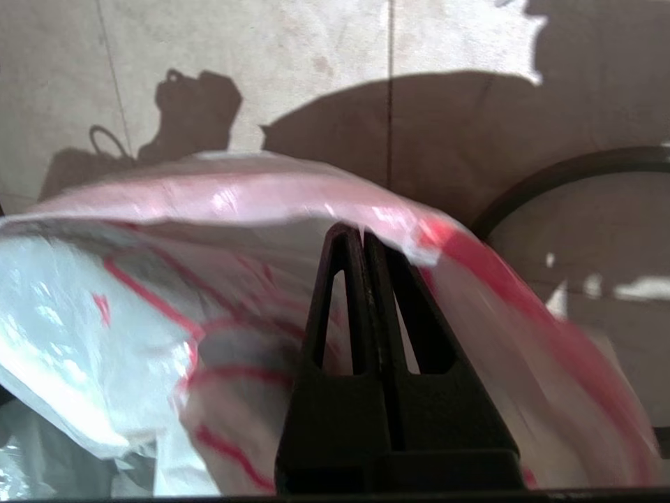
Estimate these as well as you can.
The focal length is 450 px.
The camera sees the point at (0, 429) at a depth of 19.0 centimeters.
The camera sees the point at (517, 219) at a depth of 35.3 centimeters.
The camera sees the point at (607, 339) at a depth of 35.9 centimeters.
